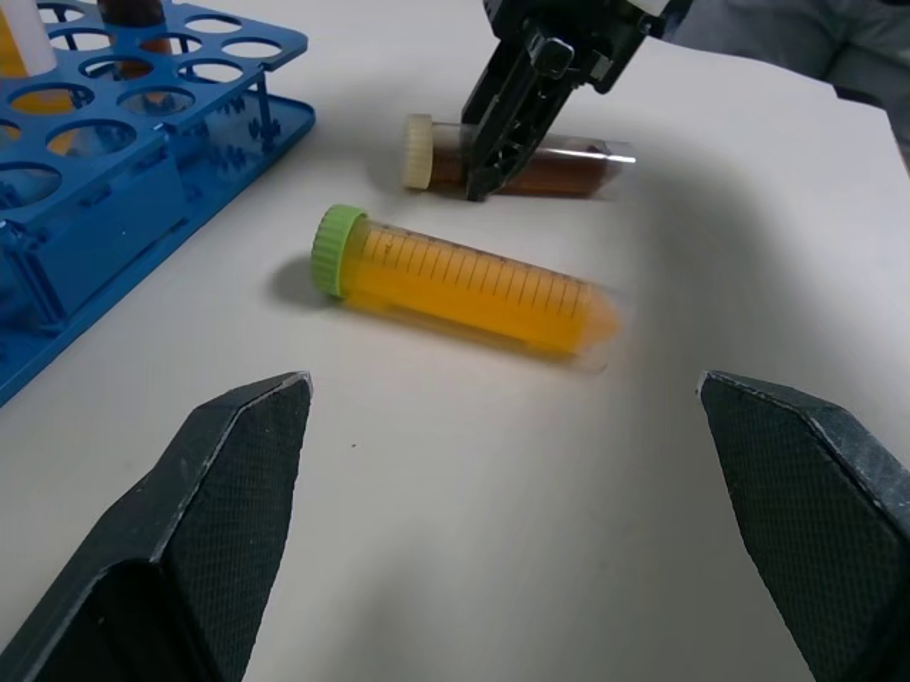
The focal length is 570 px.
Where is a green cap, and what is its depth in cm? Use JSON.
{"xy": [336, 226], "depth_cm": 19.6}
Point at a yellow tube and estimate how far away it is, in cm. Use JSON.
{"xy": [387, 270], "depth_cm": 20.0}
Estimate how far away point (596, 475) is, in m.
0.173
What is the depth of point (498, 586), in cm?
14.4
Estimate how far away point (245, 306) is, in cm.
20.8
